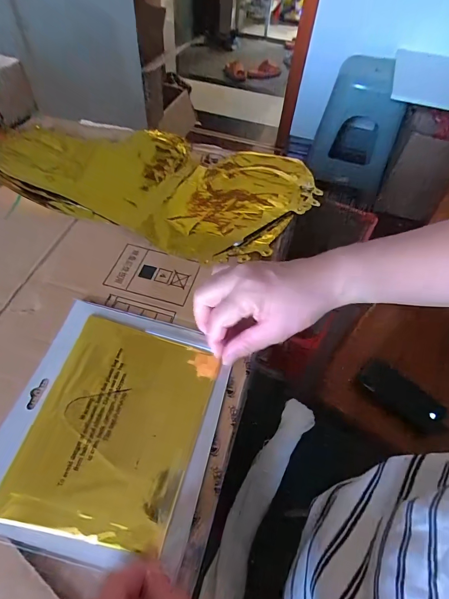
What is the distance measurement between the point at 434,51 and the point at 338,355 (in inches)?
61.56

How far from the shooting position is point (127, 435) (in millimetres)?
258

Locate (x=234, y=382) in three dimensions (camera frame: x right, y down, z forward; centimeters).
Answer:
(0.9, 7.6, 30.0)

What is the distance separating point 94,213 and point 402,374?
59.5cm

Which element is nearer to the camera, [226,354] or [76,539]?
[76,539]

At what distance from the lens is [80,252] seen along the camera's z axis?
38.1 cm

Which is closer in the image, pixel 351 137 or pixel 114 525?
pixel 114 525

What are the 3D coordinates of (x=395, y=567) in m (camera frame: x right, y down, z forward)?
(0.118, 0.185, 0.225)

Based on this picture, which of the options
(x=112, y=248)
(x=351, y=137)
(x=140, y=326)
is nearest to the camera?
(x=140, y=326)

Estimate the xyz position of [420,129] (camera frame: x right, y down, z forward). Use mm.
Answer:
(814, -701, 1486)

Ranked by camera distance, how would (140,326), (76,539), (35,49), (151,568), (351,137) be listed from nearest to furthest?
1. (151,568)
2. (76,539)
3. (140,326)
4. (35,49)
5. (351,137)

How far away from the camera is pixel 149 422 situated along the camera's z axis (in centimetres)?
26.8

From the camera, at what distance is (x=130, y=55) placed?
1095 millimetres

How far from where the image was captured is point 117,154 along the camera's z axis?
52.0 cm

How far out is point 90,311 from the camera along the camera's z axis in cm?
32.6

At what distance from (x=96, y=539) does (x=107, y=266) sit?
25.6 cm

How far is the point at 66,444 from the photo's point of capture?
0.813 feet

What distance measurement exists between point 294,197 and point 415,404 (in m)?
0.448

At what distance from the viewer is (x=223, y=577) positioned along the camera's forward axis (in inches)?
15.30

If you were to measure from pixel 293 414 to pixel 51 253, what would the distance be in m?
0.414

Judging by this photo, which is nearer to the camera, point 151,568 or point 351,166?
point 151,568

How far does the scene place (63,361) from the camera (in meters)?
0.293

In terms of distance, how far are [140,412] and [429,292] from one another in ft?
0.882
